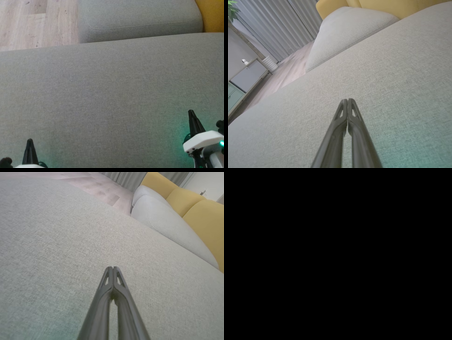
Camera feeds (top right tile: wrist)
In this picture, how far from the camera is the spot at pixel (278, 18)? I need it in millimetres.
3261mm

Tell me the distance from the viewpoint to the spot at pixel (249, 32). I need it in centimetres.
340.8cm

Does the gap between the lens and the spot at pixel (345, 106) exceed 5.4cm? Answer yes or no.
yes

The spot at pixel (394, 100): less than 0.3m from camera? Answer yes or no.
yes

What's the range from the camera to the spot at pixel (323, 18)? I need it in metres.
2.576m

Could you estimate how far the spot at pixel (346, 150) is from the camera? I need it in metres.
0.136m

